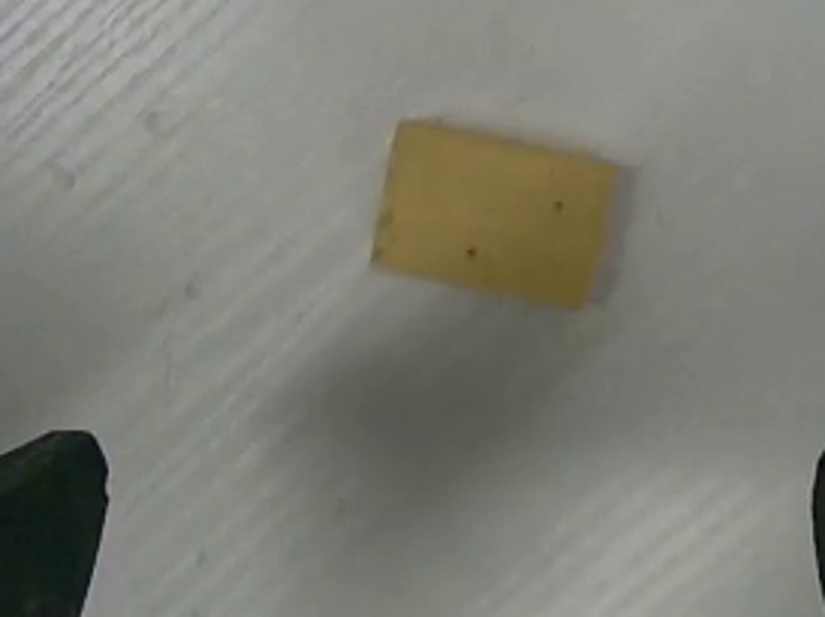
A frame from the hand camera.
Question: The tan eraser seen at (495, 218), length end to end?
Answer: ~33 mm

Question: Tell me the width of the tan eraser seen at (495, 218) in the real world.
Answer: ~23 mm

